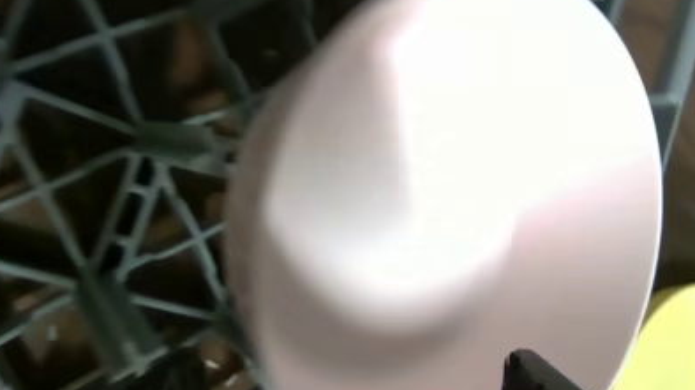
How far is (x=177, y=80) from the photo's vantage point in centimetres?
20.8

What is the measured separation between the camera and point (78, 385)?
0.681 feet

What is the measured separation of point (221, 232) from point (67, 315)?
6.0cm

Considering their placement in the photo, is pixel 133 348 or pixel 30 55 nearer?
pixel 30 55

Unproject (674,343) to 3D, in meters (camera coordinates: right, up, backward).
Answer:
(0.237, -0.107, -0.416)

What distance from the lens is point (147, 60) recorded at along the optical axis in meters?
0.202

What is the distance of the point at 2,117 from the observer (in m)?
0.180

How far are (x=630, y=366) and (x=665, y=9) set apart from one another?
0.790 feet

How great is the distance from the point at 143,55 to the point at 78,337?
103 mm

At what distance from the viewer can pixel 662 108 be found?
224 mm

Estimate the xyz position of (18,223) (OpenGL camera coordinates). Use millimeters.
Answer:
(-108, -9, -187)

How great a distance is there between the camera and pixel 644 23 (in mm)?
367

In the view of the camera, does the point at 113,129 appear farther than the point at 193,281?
No

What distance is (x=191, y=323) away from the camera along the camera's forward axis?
22.2 cm

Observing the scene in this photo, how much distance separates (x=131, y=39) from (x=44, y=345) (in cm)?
11.0

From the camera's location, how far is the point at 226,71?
8.54 inches

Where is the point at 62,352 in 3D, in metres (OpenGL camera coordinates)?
(-0.101, -0.055, -0.202)

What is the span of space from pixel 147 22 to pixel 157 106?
30 millimetres

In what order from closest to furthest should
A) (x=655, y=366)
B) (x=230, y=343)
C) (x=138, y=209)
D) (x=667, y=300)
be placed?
(x=138, y=209) < (x=230, y=343) < (x=667, y=300) < (x=655, y=366)

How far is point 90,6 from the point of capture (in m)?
0.190

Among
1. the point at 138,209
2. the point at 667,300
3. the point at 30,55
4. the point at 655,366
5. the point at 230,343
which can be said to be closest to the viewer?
the point at 30,55

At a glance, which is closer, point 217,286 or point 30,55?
point 30,55
